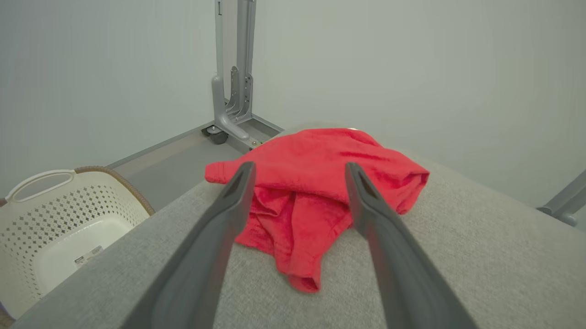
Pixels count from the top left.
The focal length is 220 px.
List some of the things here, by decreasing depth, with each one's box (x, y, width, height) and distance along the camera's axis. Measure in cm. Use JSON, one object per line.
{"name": "gray metal stand", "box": [212, 0, 48, 149], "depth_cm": 91.3}
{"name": "red cloth", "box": [205, 128, 224, 164], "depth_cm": 18.7}

